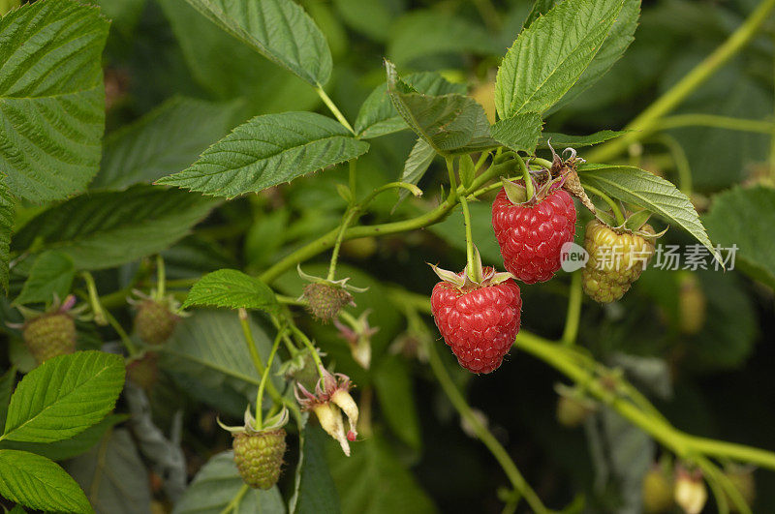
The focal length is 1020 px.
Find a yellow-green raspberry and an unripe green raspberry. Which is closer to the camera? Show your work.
Yellow-green raspberry: at (260, 457), depth ≈ 24.7 cm
Unripe green raspberry: at (613, 260), depth ≈ 22.2 cm
Comparison: 22.2 < 24.7
Answer: unripe green raspberry
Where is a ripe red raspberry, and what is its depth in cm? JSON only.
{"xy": [478, 318], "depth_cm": 22.3}
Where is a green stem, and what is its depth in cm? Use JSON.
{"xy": [265, 379], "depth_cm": 25.1}
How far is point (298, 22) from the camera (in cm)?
26.6
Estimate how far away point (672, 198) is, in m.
0.21
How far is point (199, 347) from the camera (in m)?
0.30
